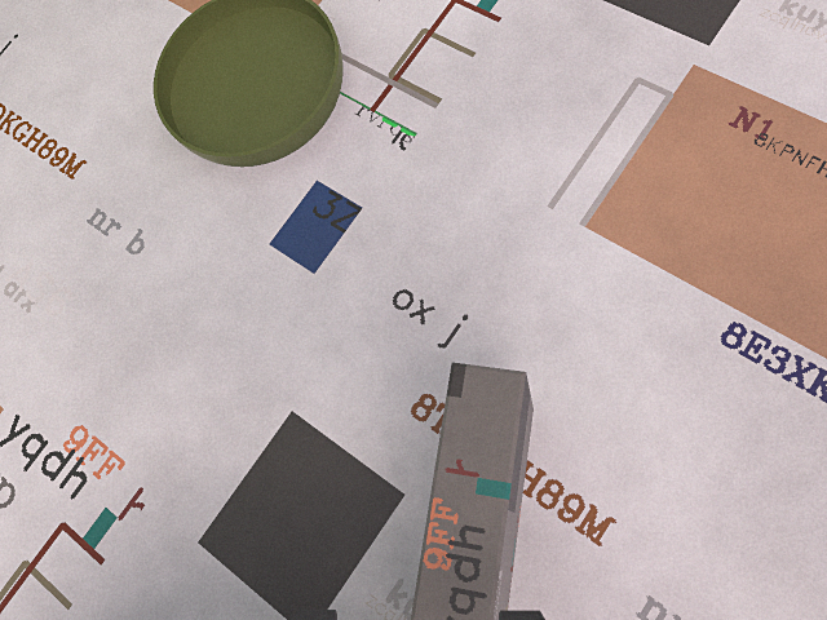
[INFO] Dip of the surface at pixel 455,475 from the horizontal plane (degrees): 0
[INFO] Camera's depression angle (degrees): 70
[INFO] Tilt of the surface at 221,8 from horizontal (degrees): 85
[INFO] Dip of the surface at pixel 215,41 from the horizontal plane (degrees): 0
